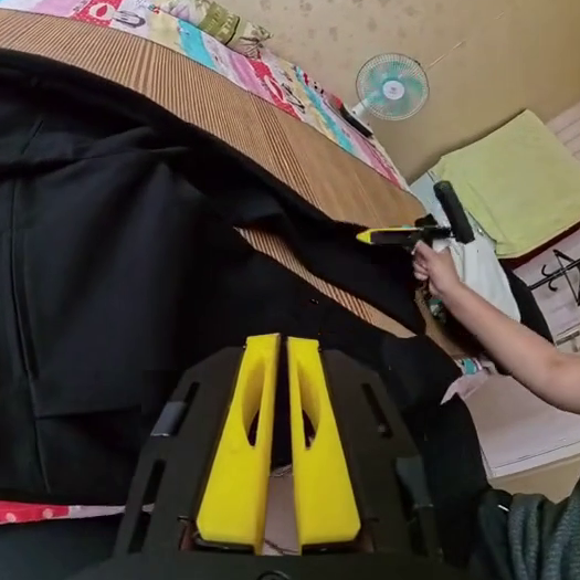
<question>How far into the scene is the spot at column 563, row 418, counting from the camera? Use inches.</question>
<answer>Estimated at 72.6 inches.</answer>
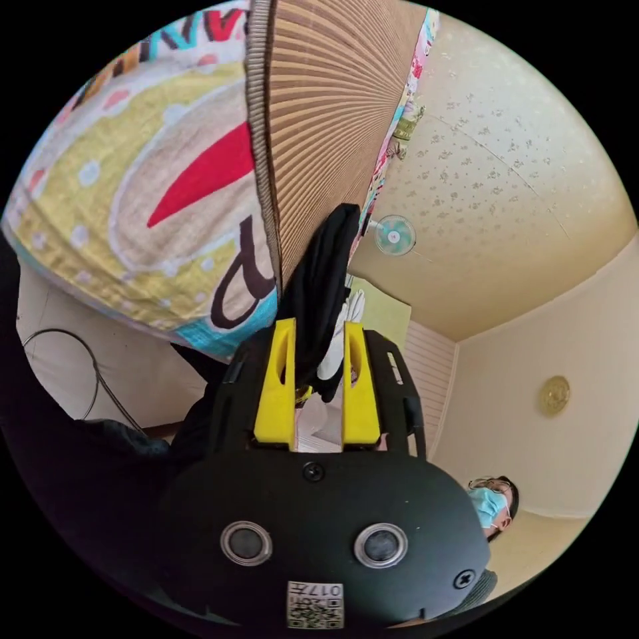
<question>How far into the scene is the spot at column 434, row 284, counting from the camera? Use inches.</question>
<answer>Estimated at 89.1 inches.</answer>
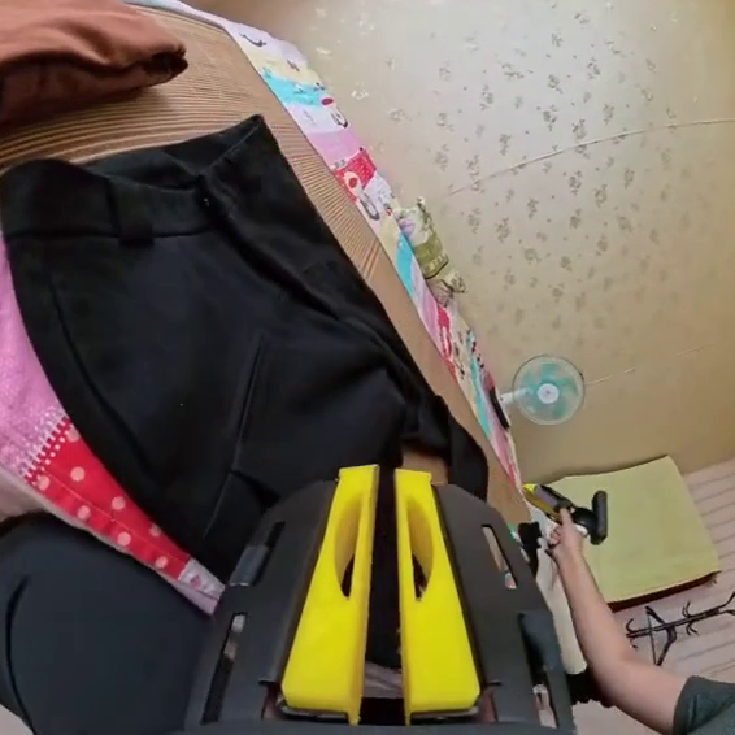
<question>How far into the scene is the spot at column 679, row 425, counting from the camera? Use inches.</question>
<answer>Estimated at 86.2 inches.</answer>
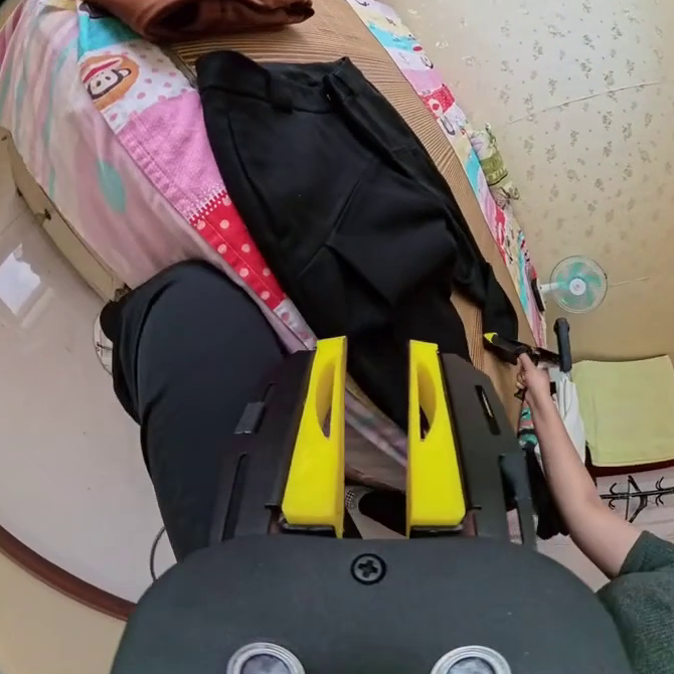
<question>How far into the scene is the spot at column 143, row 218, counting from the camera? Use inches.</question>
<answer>Estimated at 9.9 inches.</answer>
